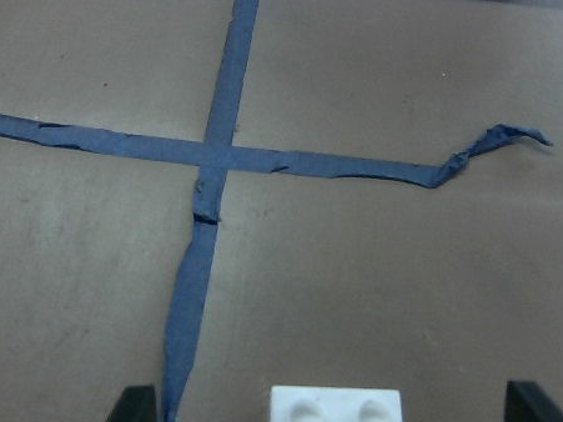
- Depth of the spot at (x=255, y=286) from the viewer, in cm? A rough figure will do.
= 18
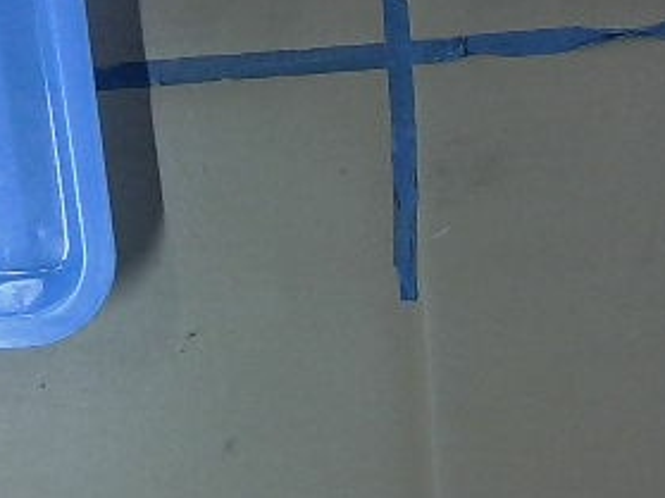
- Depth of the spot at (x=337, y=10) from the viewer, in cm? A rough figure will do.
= 43
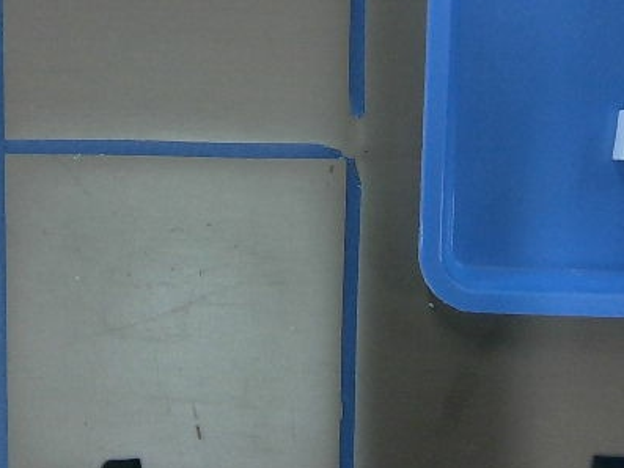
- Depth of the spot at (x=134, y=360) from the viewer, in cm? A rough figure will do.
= 50
